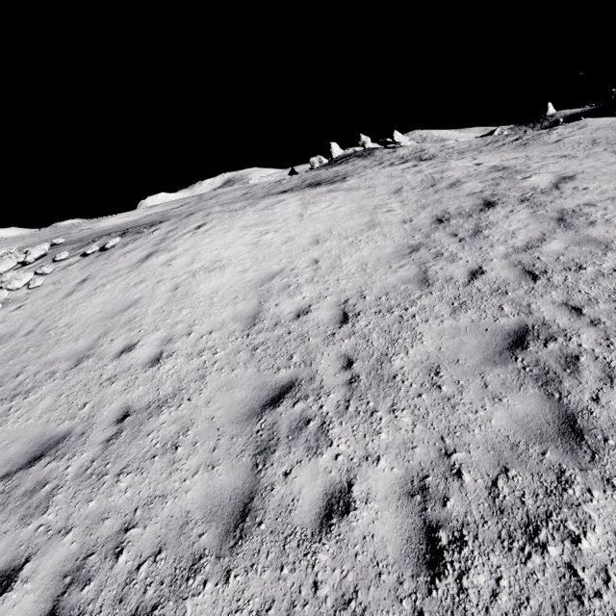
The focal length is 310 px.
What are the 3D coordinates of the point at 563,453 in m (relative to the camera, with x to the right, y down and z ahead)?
(2.94, 1.68, 3.54)

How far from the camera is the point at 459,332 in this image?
5.57m

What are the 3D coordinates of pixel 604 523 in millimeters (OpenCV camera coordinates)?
(2855, 2068, 2961)

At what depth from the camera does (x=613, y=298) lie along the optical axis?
5492 mm

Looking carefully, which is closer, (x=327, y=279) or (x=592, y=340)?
(x=592, y=340)

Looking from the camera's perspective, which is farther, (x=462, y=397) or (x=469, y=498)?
(x=462, y=397)

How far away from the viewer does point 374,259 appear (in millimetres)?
8594

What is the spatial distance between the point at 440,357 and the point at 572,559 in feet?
9.16

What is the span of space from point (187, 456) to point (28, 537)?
214cm

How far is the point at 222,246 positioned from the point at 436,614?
33.4 feet

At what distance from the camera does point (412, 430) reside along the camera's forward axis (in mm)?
4164

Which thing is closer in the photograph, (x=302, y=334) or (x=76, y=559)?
(x=76, y=559)

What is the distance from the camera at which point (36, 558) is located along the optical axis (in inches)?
150

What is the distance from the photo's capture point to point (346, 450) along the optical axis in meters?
4.14

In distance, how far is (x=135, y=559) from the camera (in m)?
3.57

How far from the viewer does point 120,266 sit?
10953mm

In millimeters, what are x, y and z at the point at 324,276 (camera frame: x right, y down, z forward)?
(451, -838, 8250)

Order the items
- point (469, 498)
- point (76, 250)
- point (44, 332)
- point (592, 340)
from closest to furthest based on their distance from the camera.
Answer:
point (469, 498), point (592, 340), point (44, 332), point (76, 250)

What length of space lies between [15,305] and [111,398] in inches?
303

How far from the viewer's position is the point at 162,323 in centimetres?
764

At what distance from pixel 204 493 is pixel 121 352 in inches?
174

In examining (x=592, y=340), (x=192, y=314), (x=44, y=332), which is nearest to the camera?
(x=592, y=340)

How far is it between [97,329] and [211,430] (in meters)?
5.25
